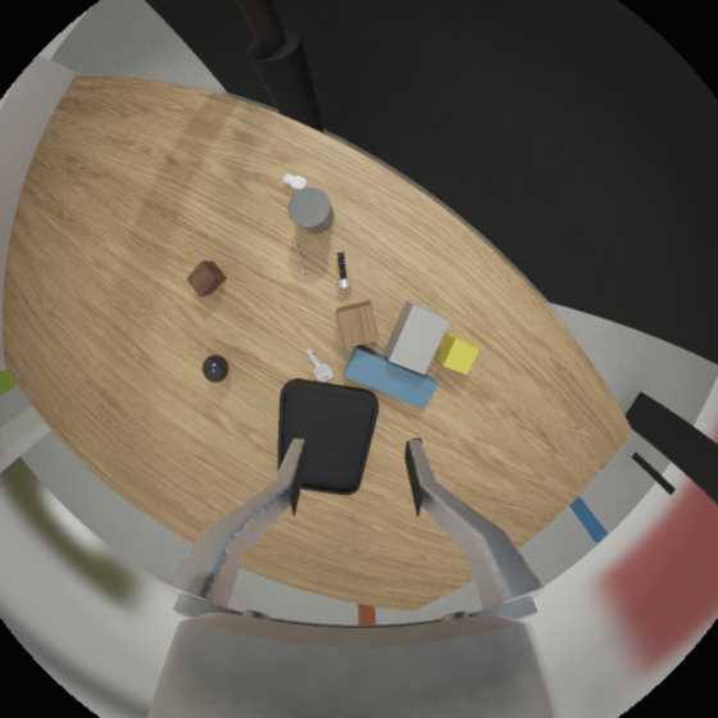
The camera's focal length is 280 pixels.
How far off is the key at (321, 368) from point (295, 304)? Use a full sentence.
A straight line from point (295, 304) to the key at (321, 368) would be 100mm long.

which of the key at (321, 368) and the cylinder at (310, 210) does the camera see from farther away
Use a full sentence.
Seen from the camera, of the key at (321, 368) and the cylinder at (310, 210) the further one is the key.

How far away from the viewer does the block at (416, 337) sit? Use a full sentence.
The distance between the lens and the block at (416, 337) is 341mm.

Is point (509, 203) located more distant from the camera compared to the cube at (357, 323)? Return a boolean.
true

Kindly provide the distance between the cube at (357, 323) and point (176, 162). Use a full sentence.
The cube at (357, 323) and point (176, 162) are 397mm apart.

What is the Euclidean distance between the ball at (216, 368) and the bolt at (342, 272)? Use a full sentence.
Going straight from the ball at (216, 368) to the bolt at (342, 272) covers 226mm.

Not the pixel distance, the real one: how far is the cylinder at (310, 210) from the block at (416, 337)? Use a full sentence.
The vector from the cylinder at (310, 210) to the block at (416, 337) has a length of 199mm.

